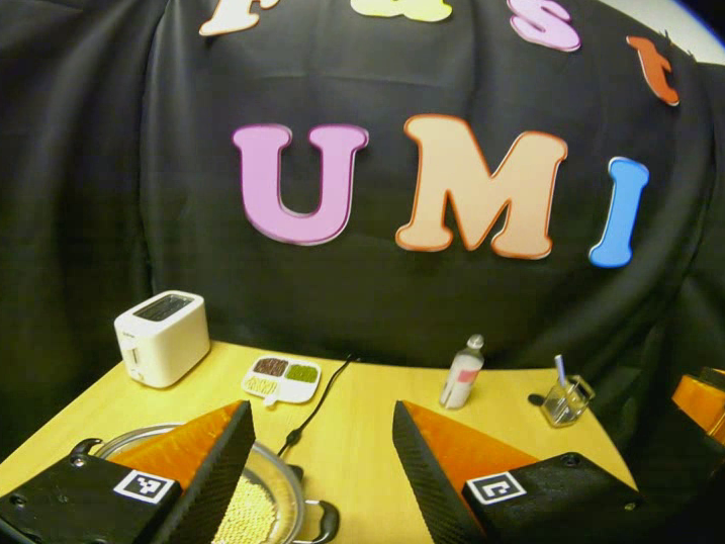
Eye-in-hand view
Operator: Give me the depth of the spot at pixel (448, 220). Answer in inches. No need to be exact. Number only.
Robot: 26
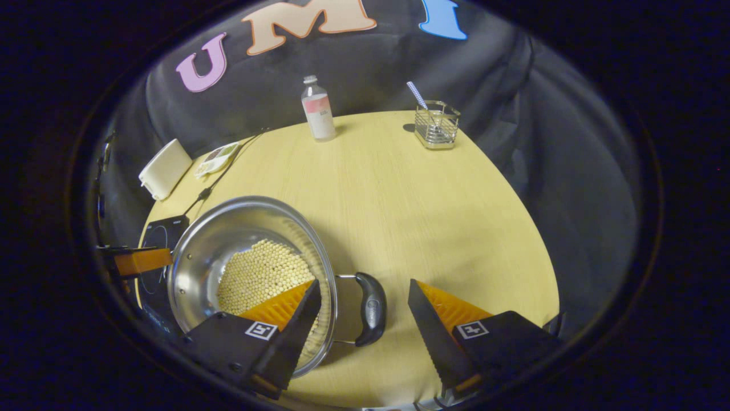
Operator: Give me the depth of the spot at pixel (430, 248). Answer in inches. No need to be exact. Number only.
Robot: 9
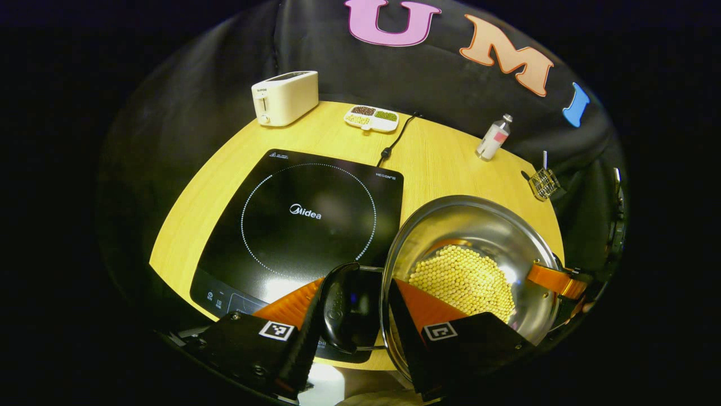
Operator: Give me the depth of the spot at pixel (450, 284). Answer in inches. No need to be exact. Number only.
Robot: 7
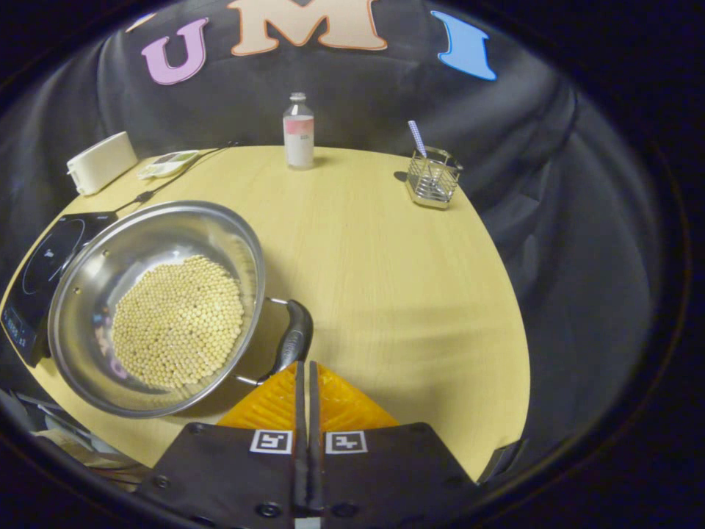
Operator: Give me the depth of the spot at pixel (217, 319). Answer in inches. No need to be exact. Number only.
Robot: 8
